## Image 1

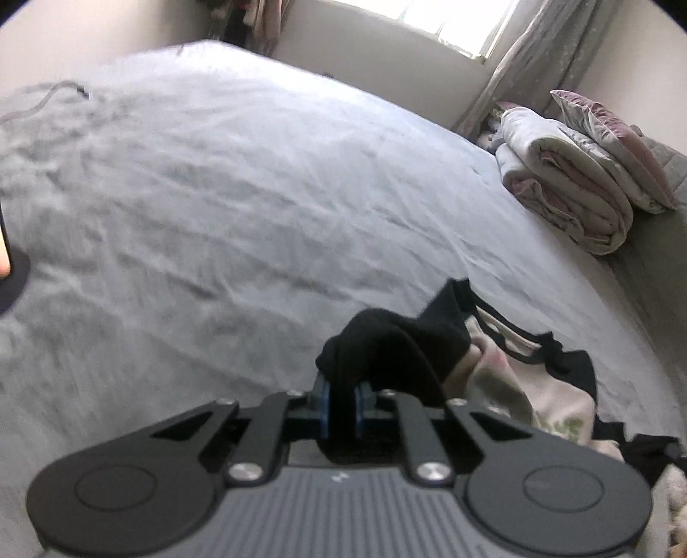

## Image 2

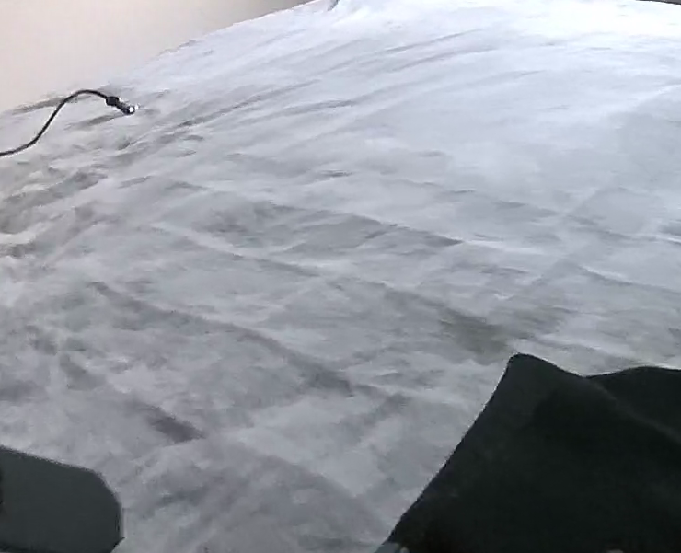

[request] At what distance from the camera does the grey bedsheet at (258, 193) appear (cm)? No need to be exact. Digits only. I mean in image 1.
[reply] 36
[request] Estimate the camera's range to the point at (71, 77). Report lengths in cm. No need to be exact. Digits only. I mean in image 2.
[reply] 173
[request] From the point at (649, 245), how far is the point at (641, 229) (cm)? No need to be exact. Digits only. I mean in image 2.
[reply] 2
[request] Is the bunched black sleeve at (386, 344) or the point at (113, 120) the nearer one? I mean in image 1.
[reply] bunched black sleeve at (386, 344)
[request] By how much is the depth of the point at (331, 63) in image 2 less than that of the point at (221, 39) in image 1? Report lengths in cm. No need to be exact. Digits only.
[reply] 76
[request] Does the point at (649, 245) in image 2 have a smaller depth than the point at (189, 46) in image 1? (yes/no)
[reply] yes
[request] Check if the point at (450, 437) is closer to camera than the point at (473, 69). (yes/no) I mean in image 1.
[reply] yes
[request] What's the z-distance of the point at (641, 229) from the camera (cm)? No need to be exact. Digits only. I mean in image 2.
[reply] 36
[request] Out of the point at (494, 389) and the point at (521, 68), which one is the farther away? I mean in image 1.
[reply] point at (521, 68)
